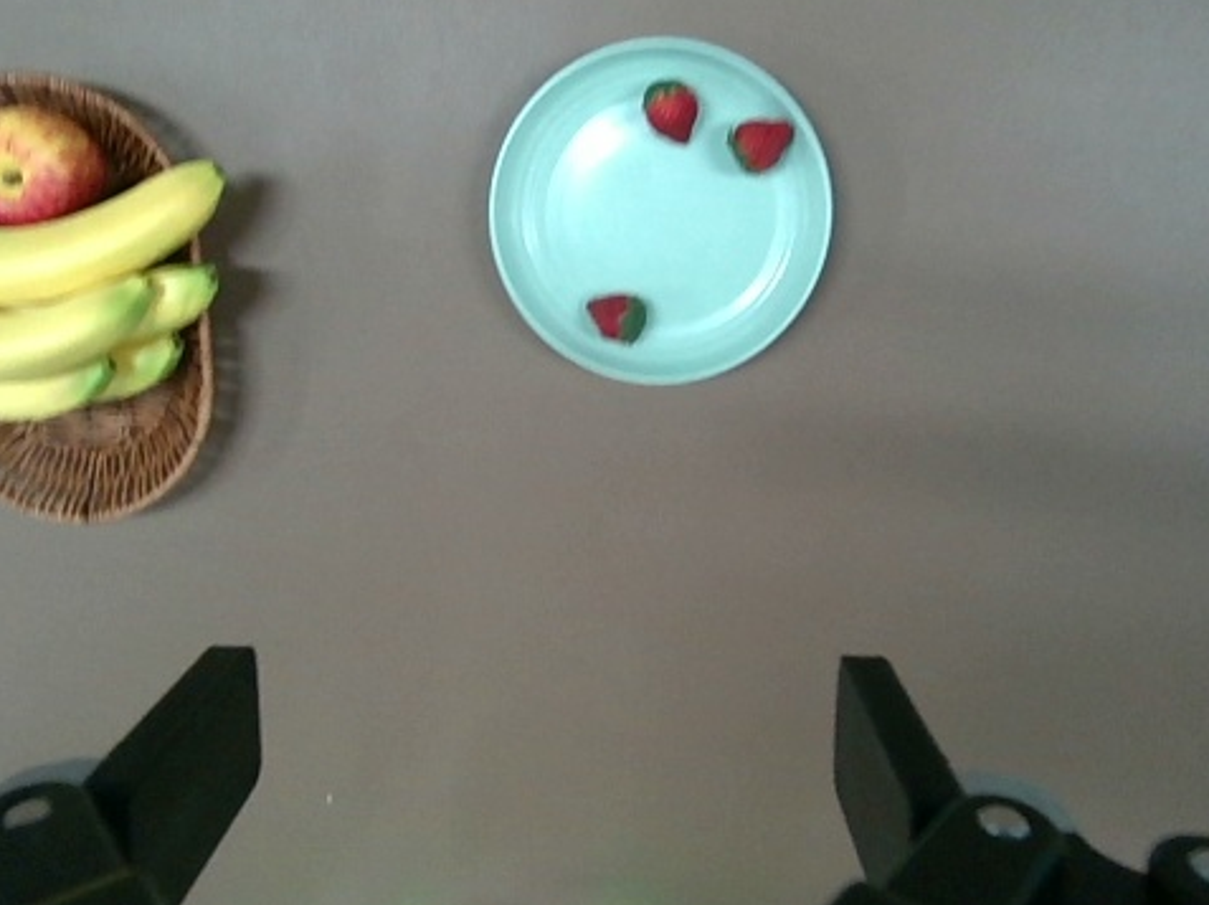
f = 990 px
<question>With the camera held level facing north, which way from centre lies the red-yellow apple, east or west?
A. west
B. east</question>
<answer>A. west</answer>
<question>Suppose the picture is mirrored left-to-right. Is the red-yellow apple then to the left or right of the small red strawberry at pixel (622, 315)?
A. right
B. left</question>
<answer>A. right</answer>
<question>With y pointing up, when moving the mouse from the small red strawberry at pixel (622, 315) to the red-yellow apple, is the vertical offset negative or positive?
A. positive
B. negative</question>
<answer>A. positive</answer>
